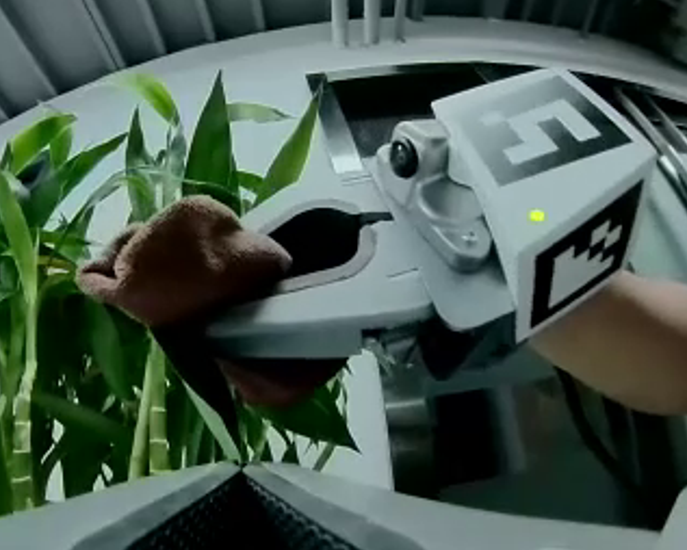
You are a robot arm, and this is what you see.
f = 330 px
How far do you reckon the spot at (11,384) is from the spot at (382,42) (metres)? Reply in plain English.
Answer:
The actual distance between the spot at (11,384) and the spot at (382,42) is close to 1.871 m.
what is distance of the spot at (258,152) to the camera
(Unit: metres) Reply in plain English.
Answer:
The depth at the spot at (258,152) is 1.038 m.
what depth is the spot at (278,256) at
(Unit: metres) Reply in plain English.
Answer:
The spot at (278,256) is at a depth of 0.145 m.
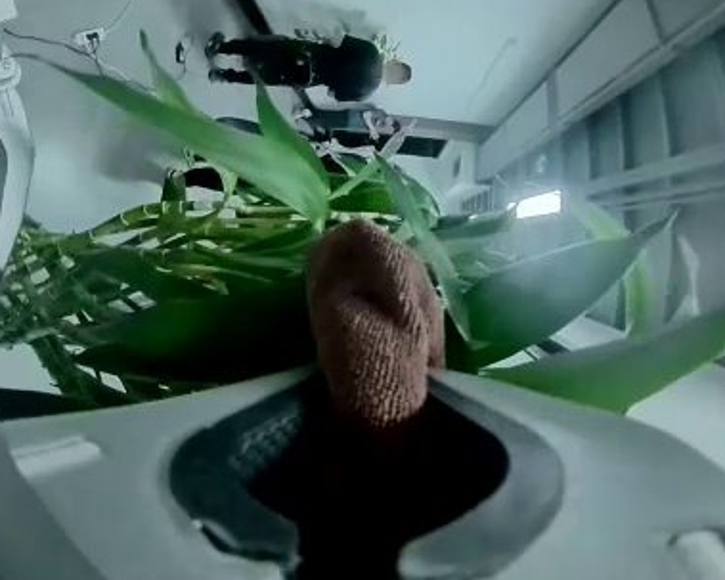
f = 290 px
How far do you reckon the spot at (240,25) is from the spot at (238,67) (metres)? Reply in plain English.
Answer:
The actual distance between the spot at (240,25) and the spot at (238,67) is close to 0.424 m.
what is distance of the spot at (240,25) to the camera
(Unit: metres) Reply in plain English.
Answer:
The depth at the spot at (240,25) is 1.885 m.
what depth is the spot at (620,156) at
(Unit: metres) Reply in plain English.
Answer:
The spot at (620,156) is at a depth of 1.664 m.
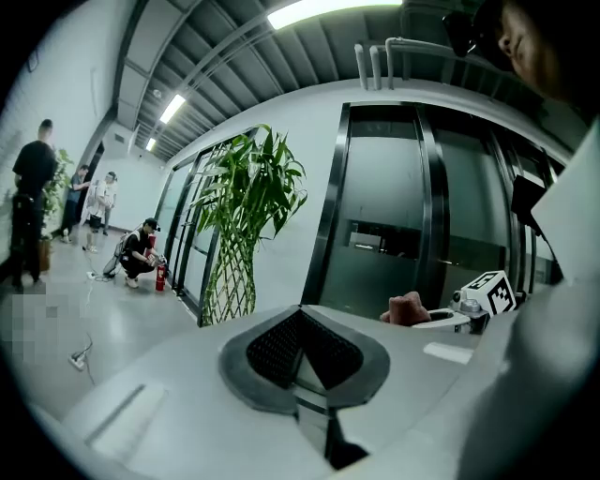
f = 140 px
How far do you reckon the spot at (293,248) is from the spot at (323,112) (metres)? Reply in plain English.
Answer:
The actual distance between the spot at (293,248) and the spot at (323,112) is close to 1.449 m.
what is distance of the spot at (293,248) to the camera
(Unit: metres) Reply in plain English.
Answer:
The depth at the spot at (293,248) is 1.023 m.
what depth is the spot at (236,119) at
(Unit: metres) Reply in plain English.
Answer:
The spot at (236,119) is at a depth of 2.050 m.
